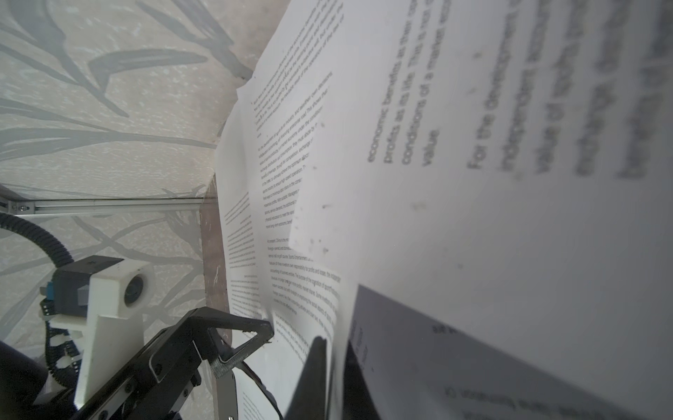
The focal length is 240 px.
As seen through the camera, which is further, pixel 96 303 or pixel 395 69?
pixel 96 303

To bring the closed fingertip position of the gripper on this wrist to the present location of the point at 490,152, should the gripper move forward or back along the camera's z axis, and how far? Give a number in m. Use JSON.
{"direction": "back", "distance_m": 0.032}

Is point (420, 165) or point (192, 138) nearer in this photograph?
point (420, 165)

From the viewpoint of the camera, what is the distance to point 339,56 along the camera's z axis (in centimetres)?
11.3

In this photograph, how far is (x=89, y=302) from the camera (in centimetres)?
14.6

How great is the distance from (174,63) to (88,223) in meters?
0.633

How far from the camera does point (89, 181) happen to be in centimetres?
52.0

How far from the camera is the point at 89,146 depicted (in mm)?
384

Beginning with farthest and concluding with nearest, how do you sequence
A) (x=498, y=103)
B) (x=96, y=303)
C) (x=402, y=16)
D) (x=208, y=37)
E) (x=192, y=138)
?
(x=192, y=138), (x=208, y=37), (x=96, y=303), (x=402, y=16), (x=498, y=103)

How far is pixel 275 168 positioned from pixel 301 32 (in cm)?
8.9

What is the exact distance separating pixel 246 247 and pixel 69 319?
14.9 centimetres

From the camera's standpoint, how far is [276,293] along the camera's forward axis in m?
0.214

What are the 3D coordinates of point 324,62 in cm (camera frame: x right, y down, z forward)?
(-0.2, -7.4, 12.6)

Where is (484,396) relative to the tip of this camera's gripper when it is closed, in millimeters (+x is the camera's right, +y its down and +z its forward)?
(50, 3, -21)

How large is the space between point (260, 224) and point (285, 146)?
0.290 feet

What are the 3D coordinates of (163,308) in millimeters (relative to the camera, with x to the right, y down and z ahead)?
(-478, 264, 691)

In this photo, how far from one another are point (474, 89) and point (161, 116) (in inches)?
15.65

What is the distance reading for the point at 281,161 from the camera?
0.180 meters

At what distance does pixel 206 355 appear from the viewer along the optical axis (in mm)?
230

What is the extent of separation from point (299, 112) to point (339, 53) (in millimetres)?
47

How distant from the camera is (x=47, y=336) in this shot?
0.178 metres

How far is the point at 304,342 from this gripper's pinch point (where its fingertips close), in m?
0.083

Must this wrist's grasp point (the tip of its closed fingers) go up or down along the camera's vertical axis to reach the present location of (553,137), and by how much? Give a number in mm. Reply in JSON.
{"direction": "up", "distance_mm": 66}

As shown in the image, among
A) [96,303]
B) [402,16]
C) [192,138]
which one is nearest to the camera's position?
[402,16]

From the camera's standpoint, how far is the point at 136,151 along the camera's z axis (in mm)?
422

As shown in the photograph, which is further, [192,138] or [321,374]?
[192,138]

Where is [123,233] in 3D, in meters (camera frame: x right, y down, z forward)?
(-0.575, 0.058, 0.667)
